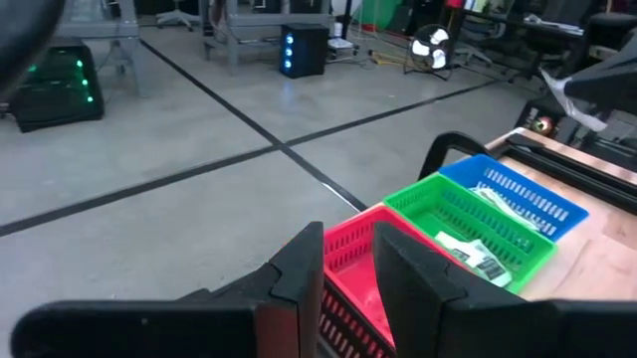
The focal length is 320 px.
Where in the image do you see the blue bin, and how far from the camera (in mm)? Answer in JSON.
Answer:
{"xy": [503, 199], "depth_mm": 466}

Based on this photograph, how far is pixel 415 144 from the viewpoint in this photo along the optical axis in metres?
2.55

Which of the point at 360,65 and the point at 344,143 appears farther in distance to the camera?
the point at 360,65

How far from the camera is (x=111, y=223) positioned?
4.891 ft

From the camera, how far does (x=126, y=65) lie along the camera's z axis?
107.43 inches

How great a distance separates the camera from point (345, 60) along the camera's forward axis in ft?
13.98

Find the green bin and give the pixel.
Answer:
[478, 261]

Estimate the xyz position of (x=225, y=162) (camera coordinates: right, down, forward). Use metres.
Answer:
(-0.593, -0.122, 2.010)

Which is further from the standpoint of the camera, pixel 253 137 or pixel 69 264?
pixel 253 137

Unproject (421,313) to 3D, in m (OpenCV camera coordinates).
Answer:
(0.022, 0.028, 0.068)

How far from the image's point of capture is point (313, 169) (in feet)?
6.80

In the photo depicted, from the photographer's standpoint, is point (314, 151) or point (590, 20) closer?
point (590, 20)

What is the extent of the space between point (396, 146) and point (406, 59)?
237.2cm

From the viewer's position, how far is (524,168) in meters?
0.58

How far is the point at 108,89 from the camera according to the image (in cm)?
267.9

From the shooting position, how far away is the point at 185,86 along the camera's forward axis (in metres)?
2.95

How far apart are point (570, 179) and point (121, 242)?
5.198 feet

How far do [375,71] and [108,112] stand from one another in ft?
9.78

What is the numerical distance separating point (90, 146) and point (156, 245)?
1017 mm
